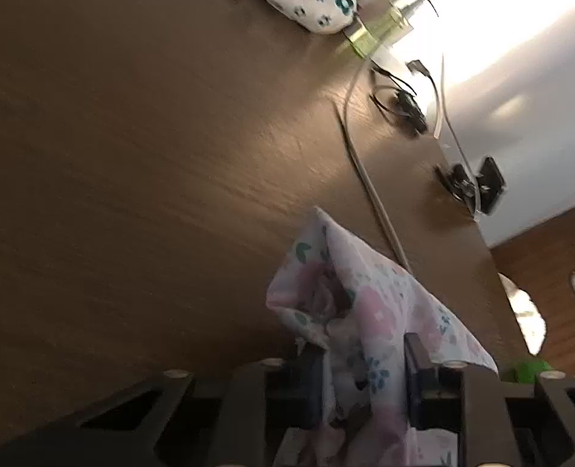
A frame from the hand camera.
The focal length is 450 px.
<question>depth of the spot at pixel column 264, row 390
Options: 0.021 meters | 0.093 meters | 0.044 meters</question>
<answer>0.093 meters</answer>
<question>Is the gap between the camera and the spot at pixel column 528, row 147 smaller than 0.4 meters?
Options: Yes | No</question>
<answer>No</answer>
